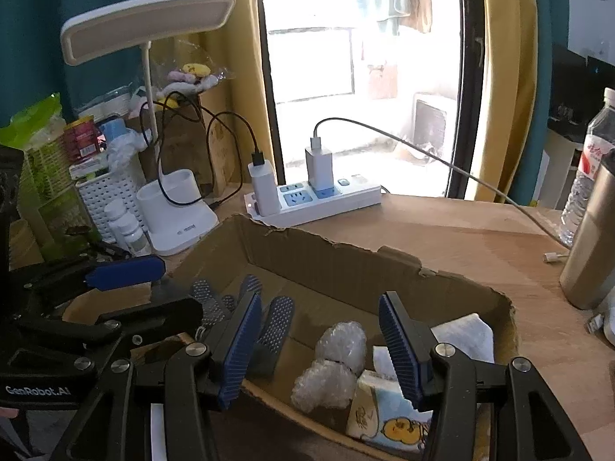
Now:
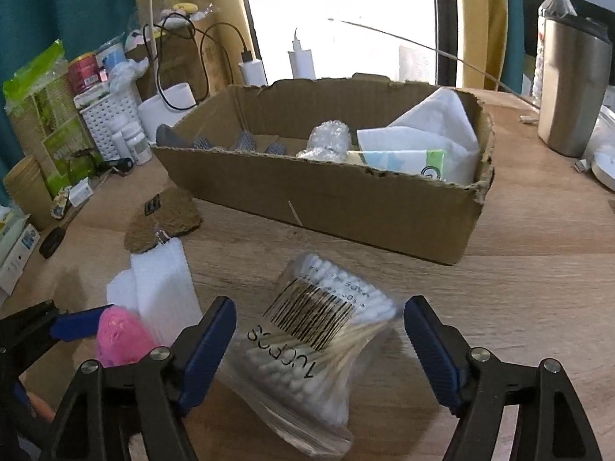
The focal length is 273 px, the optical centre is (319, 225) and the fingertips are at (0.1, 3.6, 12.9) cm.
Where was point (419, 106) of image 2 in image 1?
[446, 334]
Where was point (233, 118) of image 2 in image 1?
[237, 250]
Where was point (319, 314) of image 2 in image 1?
out of view
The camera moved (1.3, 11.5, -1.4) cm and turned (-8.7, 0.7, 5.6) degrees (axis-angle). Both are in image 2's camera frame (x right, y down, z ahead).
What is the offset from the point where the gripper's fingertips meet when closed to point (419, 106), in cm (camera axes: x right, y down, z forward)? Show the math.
In image 1: (446, 334)
Lens distortion: too large to triangulate
Estimated depth ≈ 16.4 cm
Right of the camera ≈ 6.8 cm
Down from the camera ≈ -8.1 cm
Offset = (right, down, depth) - fingertips = (6.8, -8.1, 16.4) - (0.1, 3.6, 12.9) = (6.7, -11.7, 3.5) cm
Would closing now pinch that exact spot? no
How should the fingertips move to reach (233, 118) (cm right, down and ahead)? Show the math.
In image 1: (237, 250)
Lens distortion: too large to triangulate
Estimated depth ≈ 28.8 cm
Right of the camera ≈ -10.0 cm
Down from the camera ≈ -12.4 cm
Offset = (right, down, depth) - fingertips = (-10.0, -12.4, 28.8) - (0.1, 3.6, 12.9) = (-10.1, -16.0, 15.9) cm
Would closing now pinch that exact spot? no
